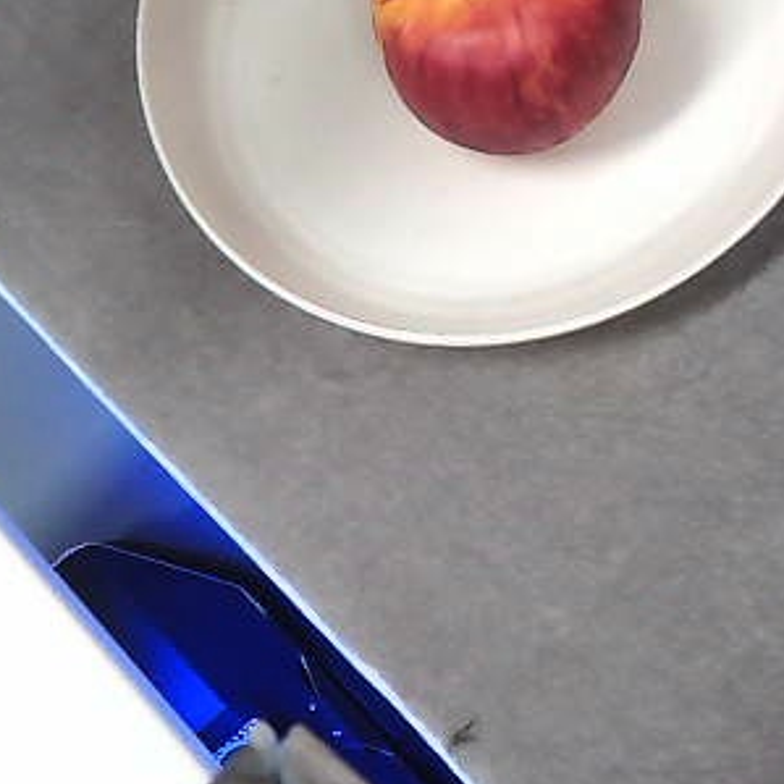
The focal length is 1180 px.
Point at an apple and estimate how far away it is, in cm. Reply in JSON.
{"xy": [507, 11], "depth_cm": 28.6}
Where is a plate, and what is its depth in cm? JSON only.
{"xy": [402, 234], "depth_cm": 34.9}
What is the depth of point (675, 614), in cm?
31.7
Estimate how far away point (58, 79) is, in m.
0.386
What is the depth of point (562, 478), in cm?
33.0
